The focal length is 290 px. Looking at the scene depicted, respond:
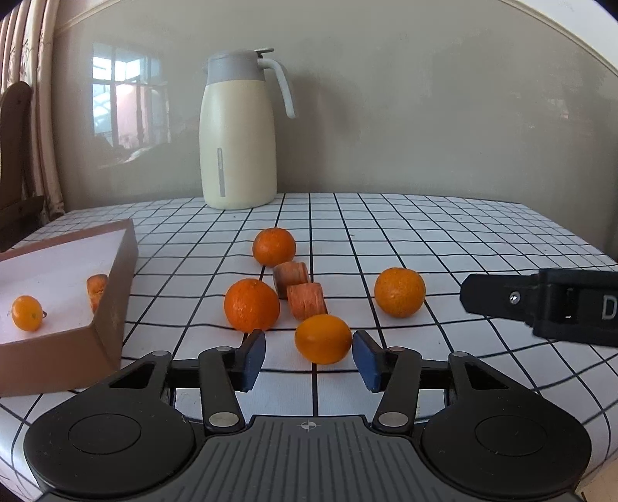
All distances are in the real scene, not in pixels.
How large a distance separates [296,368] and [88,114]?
75.3 cm

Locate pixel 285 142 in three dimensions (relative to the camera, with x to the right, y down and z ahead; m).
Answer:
(-0.046, -0.248, 0.534)

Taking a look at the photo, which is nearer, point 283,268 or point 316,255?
point 283,268

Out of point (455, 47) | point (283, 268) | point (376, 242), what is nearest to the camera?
point (283, 268)

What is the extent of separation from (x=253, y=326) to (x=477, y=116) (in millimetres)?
630

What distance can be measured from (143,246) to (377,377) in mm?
352

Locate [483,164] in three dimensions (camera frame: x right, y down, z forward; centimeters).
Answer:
(39.8, -23.4, 54.1)

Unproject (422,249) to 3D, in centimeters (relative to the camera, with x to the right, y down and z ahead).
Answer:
(13.3, -2.1, 32.2)

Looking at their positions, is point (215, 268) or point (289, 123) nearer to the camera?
point (215, 268)

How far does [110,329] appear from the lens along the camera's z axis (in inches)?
6.12

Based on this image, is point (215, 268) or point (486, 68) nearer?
point (215, 268)

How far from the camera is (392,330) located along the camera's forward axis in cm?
19.8

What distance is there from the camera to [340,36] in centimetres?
43.4

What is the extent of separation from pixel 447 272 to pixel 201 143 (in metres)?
0.411

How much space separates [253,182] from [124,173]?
0.367 meters

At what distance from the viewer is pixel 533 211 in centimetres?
50.2

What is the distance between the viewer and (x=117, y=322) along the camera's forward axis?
0.575 ft

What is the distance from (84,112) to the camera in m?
0.472

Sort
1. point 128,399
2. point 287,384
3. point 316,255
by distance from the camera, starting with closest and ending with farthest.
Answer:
point 128,399 → point 287,384 → point 316,255

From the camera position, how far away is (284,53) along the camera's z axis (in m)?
0.452

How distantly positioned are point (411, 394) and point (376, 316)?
0.146 m

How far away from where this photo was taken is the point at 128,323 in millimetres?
200

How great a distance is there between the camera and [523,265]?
0.281 meters
